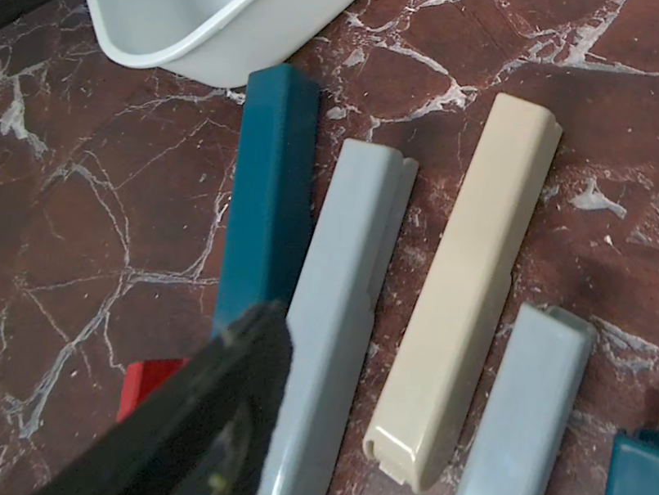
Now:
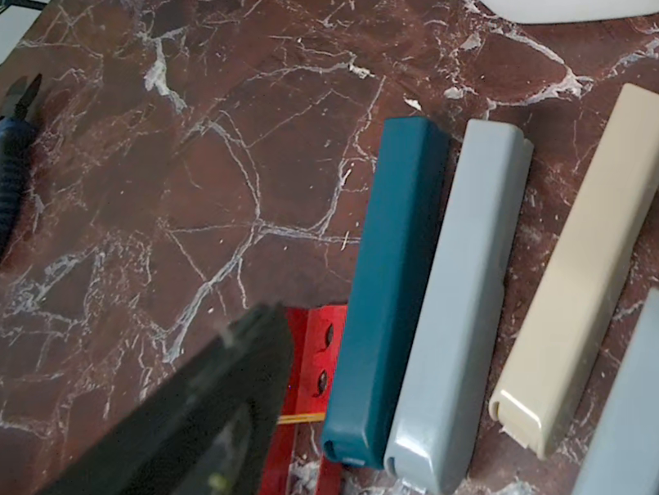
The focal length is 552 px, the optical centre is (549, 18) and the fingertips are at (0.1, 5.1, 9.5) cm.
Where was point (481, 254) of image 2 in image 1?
[345, 281]
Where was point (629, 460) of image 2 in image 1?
[500, 483]
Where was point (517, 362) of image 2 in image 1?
[391, 391]
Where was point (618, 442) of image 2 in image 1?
[492, 461]
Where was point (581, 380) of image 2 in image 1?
[462, 402]
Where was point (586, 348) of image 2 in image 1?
[464, 367]
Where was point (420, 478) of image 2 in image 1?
out of view
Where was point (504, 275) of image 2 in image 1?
[378, 301]
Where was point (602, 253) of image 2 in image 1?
[476, 269]
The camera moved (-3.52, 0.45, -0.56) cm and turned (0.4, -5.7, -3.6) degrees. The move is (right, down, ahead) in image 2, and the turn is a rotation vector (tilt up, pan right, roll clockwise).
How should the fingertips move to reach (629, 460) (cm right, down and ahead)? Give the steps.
Same point in image 1: (500, 483)
Lens distortion: small
With the camera's turn undone = (500, 483) rotated by (-0.4, 5.7, 3.6) degrees = (526, 484)
Disparity in x = 526 - 629 = -103 px
Pixels from centre = 526 - 549 = -23 px
Depth = (focal length * move right - pixels from centre * move ahead) / disparity = (552 * (-3.52) - (-23) * (-0.56)) / (-103) = (-1943.04 - 12.88) / (-103) = -1955.92 / (-103) = 19.0 cm
Right of the camera ≈ 2.7 cm
Down from the camera ≈ 14.2 cm
Offset = (right, down, depth) - fingertips = (2.7, 14.2, 19.0) - (0.1, 5.1, 9.5) = (2.6, 9.1, 9.5) cm
Would closing now pinch that exact spot? no
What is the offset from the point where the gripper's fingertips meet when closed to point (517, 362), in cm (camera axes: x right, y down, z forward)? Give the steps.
Same point in image 1: (391, 391)
Lens distortion: small
With the camera's turn undone = (391, 391) rotated by (-0.4, 5.7, 3.6) degrees = (426, 378)
Disparity in x = 426 - 517 = -91 px
Pixels from centre = 426 - 549 = -123 px
Depth = (focal length * move right - pixels from centre * move ahead) / disparity = (552 * (-3.52) - (-123) * (-0.56)) / (-91) = (-1943.04 - 68.88) / (-91) = -2011.92 / (-91) = 22.1 cm
Right of the camera ≈ -1.3 cm
Down from the camera ≈ 12.9 cm
Offset = (right, down, depth) - fingertips = (-1.3, 12.9, 22.1) - (0.1, 5.1, 9.5) = (-1.4, 7.8, 12.6) cm
Would closing now pinch that exact spot? no
